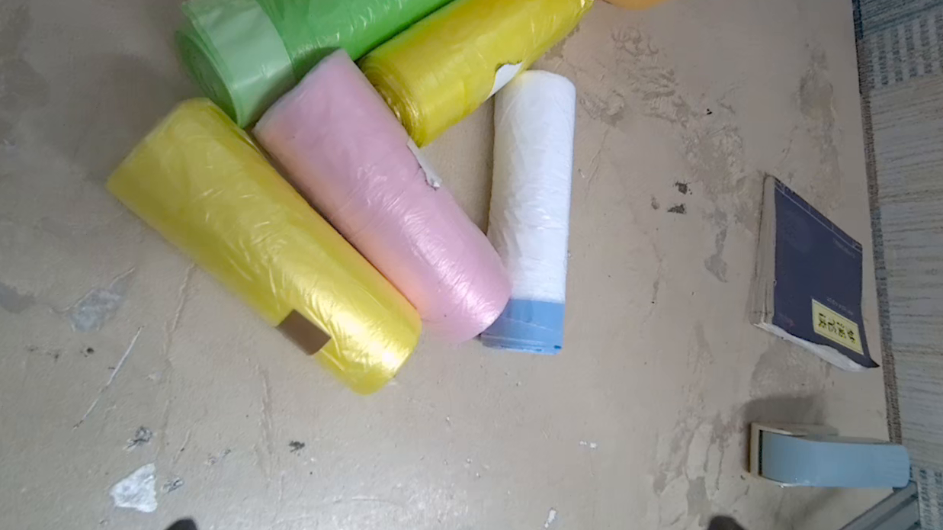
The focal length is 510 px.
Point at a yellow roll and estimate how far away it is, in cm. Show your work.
Pixel: (197, 180)
Edge pixels: (147, 135), (404, 360)
Apparent size = √((404 − 147)² + (360 − 135)²) = 342 px
Actual size ≈ 12.5 cm
Distance = focal length × actual size ÷ apparent size = 510 × 12.5 ÷ 342 = 18.6 cm
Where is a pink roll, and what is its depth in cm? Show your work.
Pixel: (329, 133)
Edge pixels: (294, 87), (485, 328)
Apparent size = √((485 − 294)² + (328 − 87)²) = 308 px
Actual size ≈ 12.8 cm
Distance = focal length × actual size ÷ apparent size = 510 × 12.8 ÷ 308 = 21.2 cm
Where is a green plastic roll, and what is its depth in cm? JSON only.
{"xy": [263, 27], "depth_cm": 20.2}
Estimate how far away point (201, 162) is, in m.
0.185
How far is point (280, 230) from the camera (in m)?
0.194
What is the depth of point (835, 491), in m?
0.498
